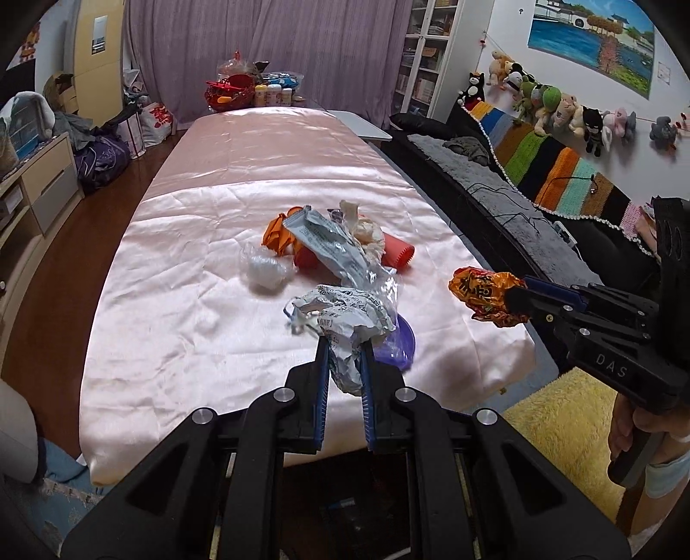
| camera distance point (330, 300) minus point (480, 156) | -119.7 centimetres |
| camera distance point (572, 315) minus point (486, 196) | -93.0 centimetres |
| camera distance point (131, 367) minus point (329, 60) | -152.1 centimetres |
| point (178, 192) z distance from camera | 37.3 centimetres |
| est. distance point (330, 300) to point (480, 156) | 162.5 centimetres |
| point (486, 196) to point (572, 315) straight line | 112.8 centimetres |
